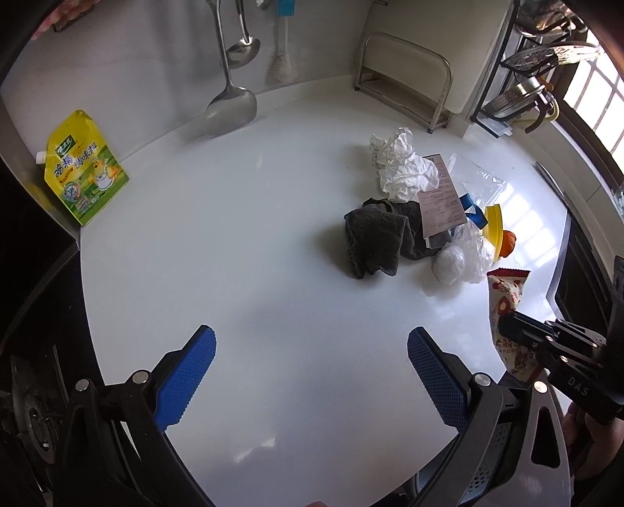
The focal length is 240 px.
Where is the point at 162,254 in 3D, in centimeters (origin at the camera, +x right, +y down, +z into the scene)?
(-18.7, -0.7, 25.6)

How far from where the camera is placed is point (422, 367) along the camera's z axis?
0.086 meters

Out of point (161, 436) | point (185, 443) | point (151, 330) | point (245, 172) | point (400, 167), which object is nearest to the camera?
point (161, 436)

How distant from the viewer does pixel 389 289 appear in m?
0.246

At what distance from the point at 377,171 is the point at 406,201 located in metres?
0.073

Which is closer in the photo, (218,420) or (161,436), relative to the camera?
(161,436)

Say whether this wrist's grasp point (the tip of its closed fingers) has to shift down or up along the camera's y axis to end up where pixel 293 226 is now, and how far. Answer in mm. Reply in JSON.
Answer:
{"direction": "up", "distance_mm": 75}

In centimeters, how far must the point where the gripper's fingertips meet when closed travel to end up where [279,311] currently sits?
10.8

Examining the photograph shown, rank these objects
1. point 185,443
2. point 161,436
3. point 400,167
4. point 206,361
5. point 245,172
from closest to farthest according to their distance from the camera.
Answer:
point 161,436
point 206,361
point 185,443
point 400,167
point 245,172

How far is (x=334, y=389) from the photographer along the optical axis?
20.0cm

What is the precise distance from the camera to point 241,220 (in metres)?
0.280

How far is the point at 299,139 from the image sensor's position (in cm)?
35.4

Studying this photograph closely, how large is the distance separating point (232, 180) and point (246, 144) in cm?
8.8

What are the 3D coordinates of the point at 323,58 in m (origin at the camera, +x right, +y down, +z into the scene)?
(0.023, -0.413, 0.359)

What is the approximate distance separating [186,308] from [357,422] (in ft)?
0.690

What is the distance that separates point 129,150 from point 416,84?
1.773ft

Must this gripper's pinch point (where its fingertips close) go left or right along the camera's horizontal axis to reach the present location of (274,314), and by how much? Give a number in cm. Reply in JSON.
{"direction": "left", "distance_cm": 3.7}

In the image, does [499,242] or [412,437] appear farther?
[499,242]

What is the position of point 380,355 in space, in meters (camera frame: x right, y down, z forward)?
(0.067, 0.093, 0.215)

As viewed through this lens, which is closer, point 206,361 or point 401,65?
point 206,361

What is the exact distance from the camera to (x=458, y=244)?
0.232 metres

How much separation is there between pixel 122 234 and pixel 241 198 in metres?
0.193

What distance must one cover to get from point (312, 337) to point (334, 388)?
0.177ft

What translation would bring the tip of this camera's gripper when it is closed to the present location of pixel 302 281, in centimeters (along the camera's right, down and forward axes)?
(-0.9, -1.3, 11.7)

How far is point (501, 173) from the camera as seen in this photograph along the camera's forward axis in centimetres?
36.0

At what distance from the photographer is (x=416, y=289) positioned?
0.246 m

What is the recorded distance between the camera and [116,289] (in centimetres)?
23.2
